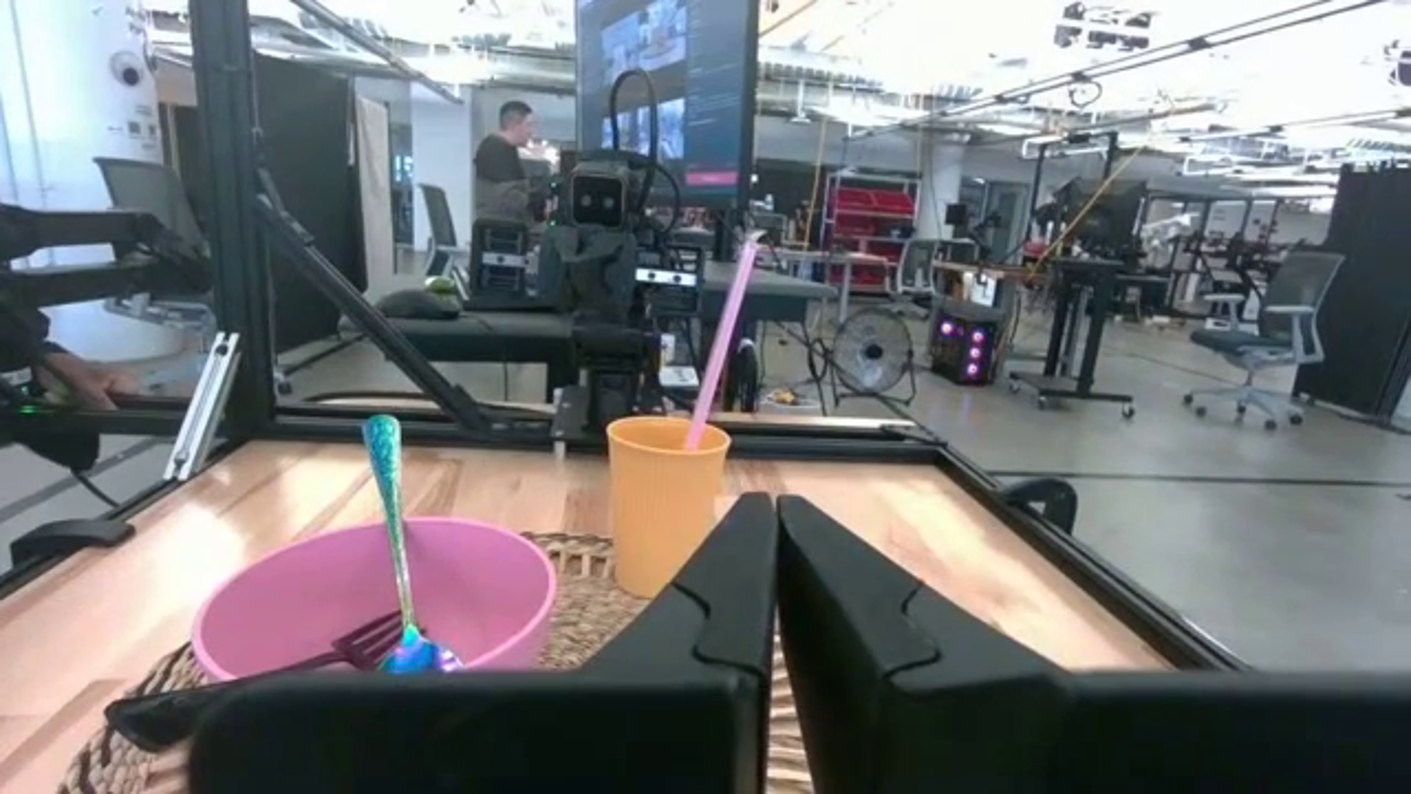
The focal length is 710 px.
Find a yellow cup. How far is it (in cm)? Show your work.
Pixel: (669, 477)
Opposite edges: (611, 507), (713, 507)
Size in pixels = 713 - 611 = 102 px
Physical size ≈ 6.6 cm
Depth = focal length * physical size / size in pixels = 710 * 6.6 / 102 = 45.9 cm
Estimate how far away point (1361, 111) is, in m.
5.142
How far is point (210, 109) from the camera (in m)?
0.636
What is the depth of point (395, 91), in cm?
489.9
